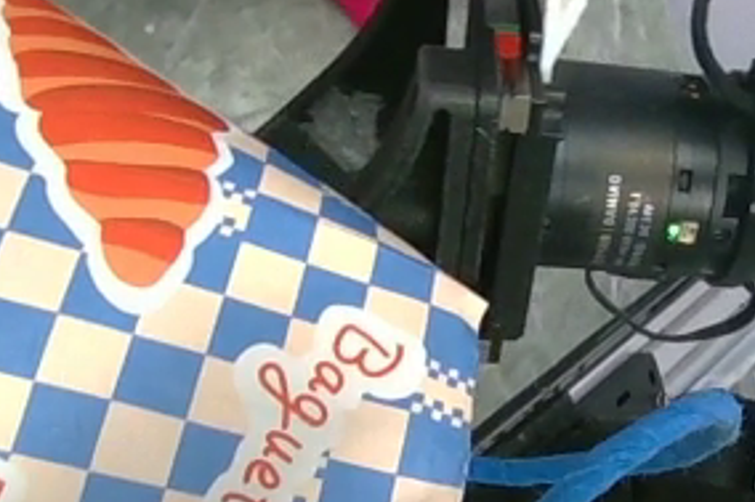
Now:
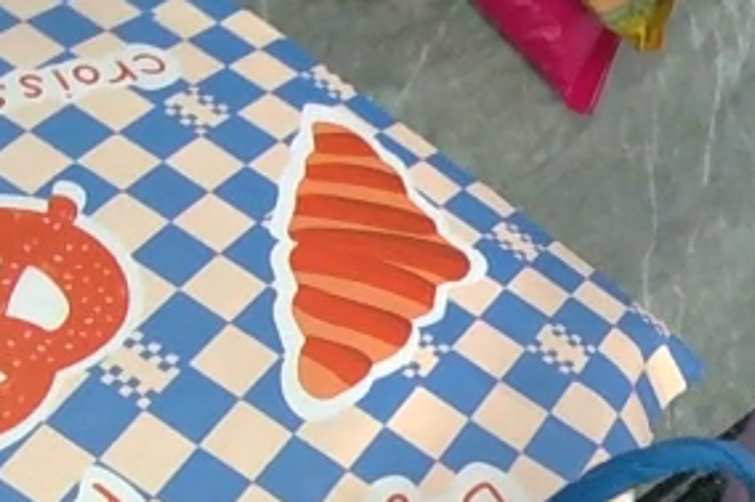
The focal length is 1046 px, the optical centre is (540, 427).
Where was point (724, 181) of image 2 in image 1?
hidden
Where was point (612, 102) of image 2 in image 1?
hidden
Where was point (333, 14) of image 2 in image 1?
out of view
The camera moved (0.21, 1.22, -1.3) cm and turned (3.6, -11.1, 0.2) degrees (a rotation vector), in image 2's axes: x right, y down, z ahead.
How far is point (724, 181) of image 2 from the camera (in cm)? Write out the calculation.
Match in image 1: hidden, so can't triangulate
Depth by eye ≈ 63.2 cm
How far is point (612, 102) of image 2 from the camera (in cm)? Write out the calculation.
Match in image 1: hidden, so can't triangulate
Depth by eye ≈ 57.8 cm
